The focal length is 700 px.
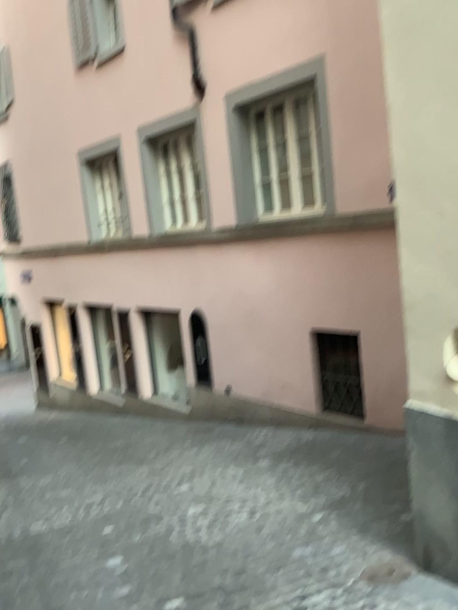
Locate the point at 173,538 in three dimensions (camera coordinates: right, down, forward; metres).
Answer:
(-0.37, 1.57, 4.61)

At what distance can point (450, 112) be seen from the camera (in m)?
2.97

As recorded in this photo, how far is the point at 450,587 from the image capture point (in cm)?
327

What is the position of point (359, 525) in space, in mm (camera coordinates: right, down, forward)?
(809, 1372, 4251)

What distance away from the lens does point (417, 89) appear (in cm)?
315

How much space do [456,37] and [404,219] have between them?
818 millimetres

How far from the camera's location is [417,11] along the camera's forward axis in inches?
121

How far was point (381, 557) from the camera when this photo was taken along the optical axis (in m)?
3.70

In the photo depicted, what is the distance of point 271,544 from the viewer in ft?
13.8

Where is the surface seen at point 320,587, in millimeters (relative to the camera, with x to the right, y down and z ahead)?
(467, 1449, 3496)

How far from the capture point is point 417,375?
11.0 feet

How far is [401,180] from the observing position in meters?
3.31

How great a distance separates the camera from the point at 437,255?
3.17 meters
